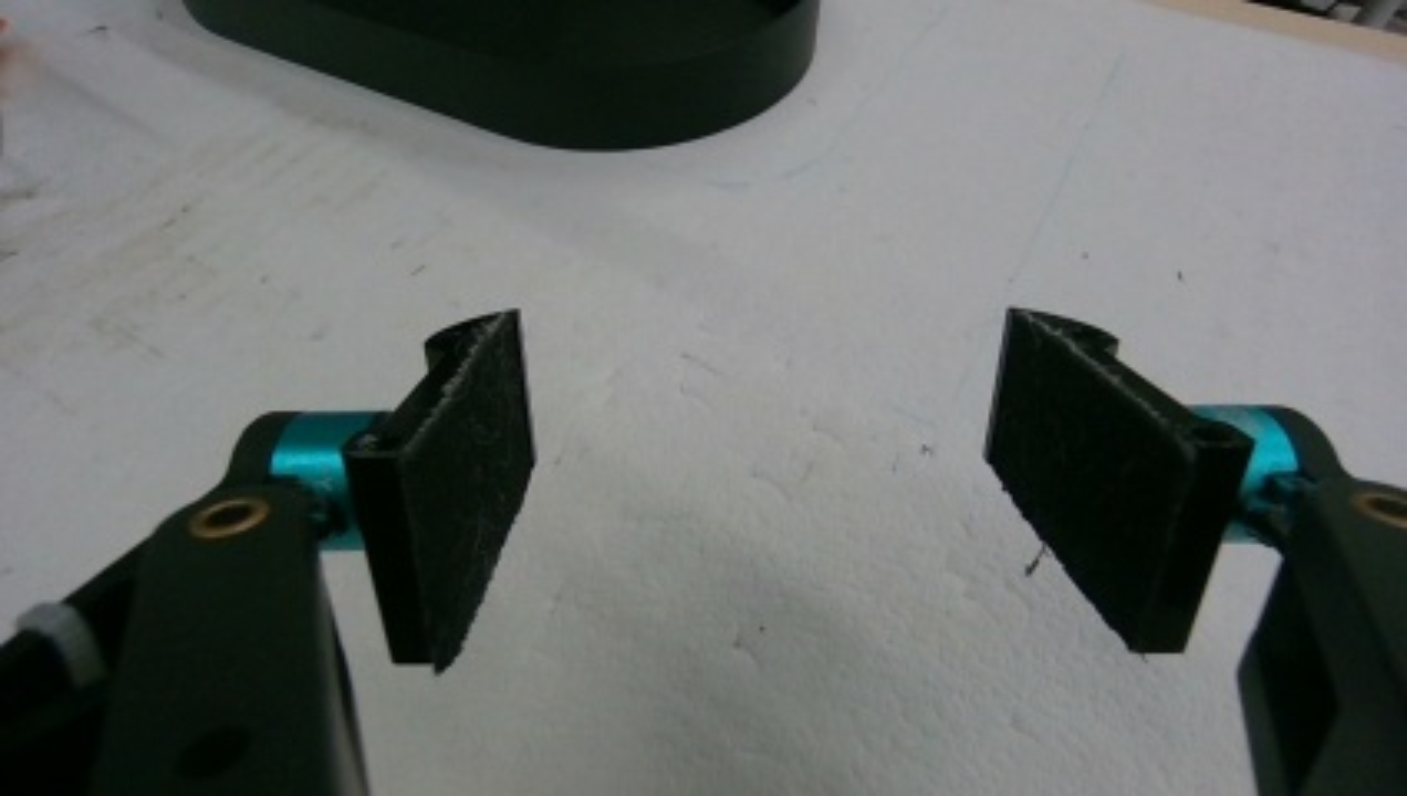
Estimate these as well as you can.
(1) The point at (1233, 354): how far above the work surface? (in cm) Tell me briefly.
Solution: It's 0.0 centimetres up.
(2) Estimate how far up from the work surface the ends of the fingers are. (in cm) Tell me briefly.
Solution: The drop is 4.8 centimetres.
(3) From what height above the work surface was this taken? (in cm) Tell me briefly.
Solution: It's 14.2 centimetres up.
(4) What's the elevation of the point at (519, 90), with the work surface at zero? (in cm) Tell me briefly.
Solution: It's 1.9 centimetres up.
